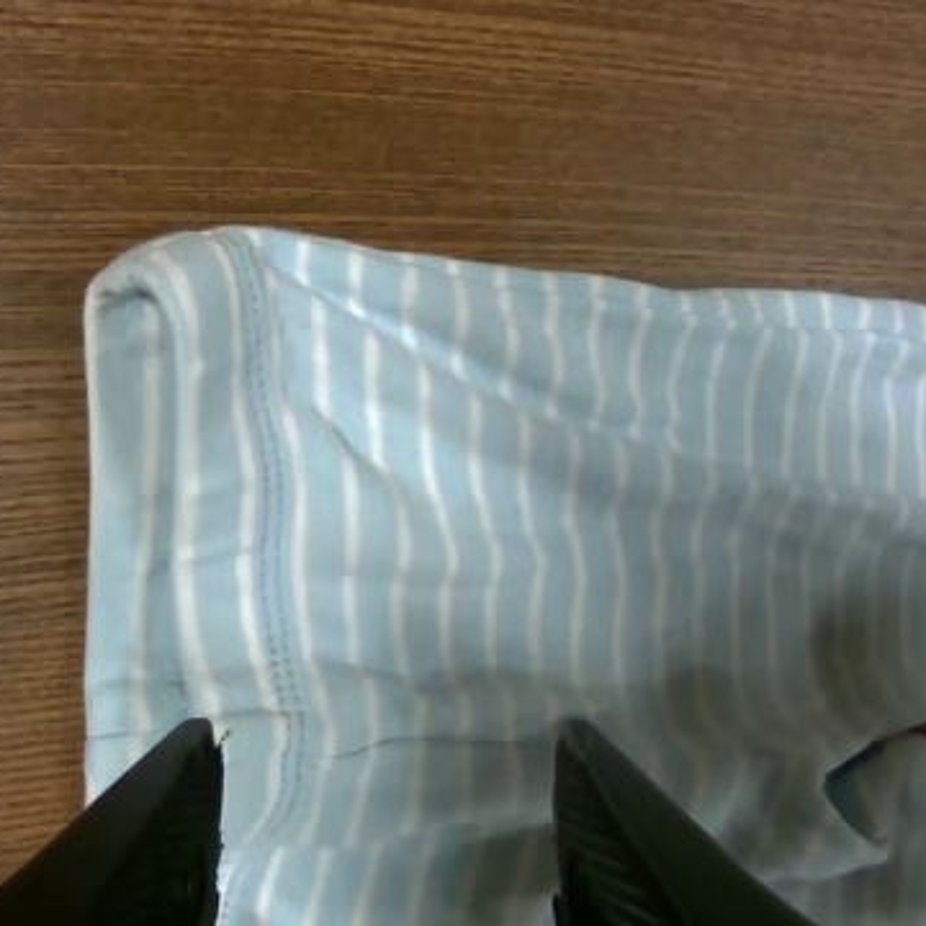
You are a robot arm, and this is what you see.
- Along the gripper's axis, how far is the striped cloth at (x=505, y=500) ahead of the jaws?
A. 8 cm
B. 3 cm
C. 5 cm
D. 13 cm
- A
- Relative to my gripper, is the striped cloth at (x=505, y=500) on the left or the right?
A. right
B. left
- A
